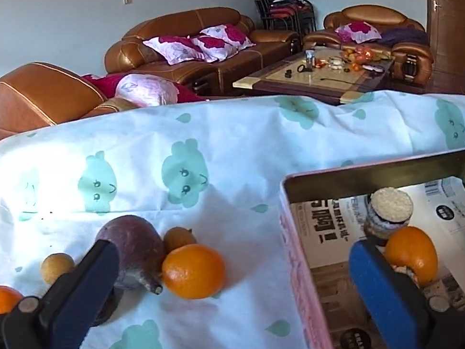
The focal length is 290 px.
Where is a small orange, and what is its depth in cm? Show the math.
Pixel: (194, 268)
Opposite edges: (161, 271), (225, 271)
Apparent size = 225 − 161 = 64 px
Actual size ≈ 3.9 cm
Distance = focal length × actual size / apparent size = 290 × 3.9 / 64 = 17.7 cm
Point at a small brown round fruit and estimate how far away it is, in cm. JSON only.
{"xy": [56, 264], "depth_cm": 17.9}
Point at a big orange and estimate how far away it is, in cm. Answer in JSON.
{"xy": [0, 298], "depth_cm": 13.3}
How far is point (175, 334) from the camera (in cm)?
15.0
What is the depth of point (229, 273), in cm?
19.0
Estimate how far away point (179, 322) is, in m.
0.158
